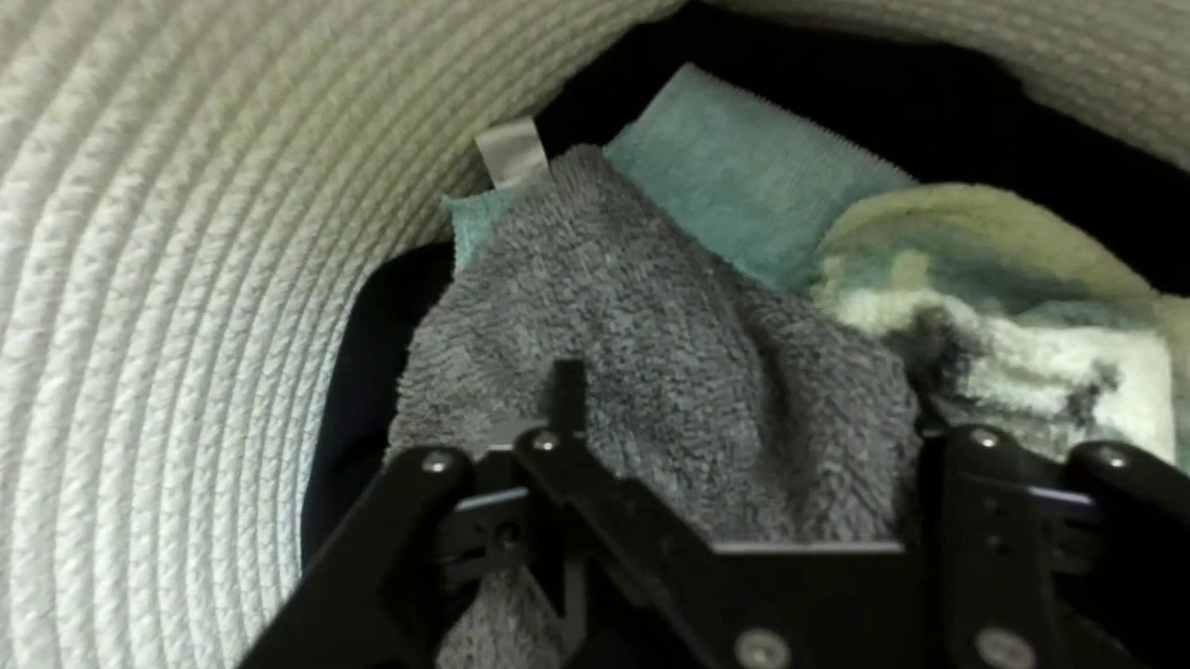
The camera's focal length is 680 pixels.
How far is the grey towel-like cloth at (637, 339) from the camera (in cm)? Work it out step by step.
Real size ≈ 12.0 cm
Endpoints: (448, 289), (915, 414)
Size in pixels = sqrt((915 - 448)^2 + (414 - 289)^2) = 483 px
Distance = focal length * real size / size in pixels = 680 * 12.0 / 483 = 16.9 cm
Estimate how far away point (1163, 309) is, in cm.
16.6
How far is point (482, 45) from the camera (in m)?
0.194
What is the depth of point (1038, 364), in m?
0.157
